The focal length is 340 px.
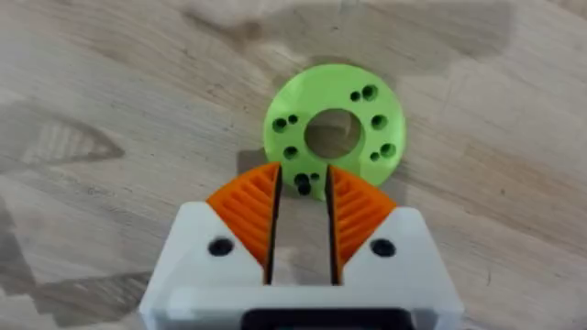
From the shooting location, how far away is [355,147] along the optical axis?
23.5 cm

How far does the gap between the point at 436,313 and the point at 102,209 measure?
24.1 cm

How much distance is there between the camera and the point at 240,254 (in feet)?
0.453

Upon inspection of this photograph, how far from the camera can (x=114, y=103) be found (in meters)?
0.229

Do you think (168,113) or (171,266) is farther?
(168,113)

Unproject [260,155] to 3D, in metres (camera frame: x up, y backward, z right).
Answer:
(0.004, -0.241, -0.027)

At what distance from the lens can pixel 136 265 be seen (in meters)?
0.267

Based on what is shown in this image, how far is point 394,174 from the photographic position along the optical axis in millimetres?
246

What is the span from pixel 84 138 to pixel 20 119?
0.145 ft

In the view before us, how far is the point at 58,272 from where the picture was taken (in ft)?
0.885

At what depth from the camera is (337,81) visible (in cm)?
21.1

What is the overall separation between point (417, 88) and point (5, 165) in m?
0.298

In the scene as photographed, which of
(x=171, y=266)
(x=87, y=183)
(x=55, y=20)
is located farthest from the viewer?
(x=87, y=183)

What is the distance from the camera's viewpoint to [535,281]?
0.274 meters

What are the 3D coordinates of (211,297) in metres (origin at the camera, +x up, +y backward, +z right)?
(-0.047, -0.115, -0.029)

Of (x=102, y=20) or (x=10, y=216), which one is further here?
(x=10, y=216)

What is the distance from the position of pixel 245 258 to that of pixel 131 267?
179mm

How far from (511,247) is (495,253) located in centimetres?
1.3

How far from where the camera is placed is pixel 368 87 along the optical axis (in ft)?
0.698

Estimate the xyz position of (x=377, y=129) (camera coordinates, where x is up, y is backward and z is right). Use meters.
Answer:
(0.020, -0.217, 0.052)

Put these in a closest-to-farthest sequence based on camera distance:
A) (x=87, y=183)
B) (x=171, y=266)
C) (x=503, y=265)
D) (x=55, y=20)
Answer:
(x=171, y=266) → (x=55, y=20) → (x=87, y=183) → (x=503, y=265)

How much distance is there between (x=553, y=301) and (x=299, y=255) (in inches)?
8.54
